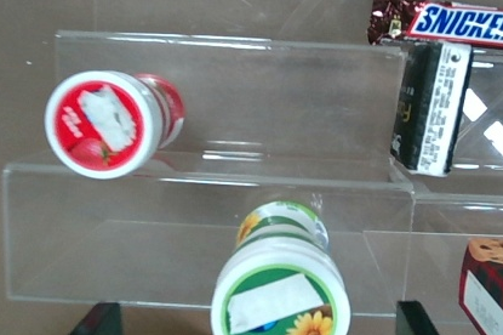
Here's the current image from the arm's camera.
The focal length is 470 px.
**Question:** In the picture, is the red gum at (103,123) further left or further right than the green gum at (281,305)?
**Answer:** Left.

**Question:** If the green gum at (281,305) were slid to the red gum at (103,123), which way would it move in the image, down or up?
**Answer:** Up.

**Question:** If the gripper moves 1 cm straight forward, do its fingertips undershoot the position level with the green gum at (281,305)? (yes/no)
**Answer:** Yes.

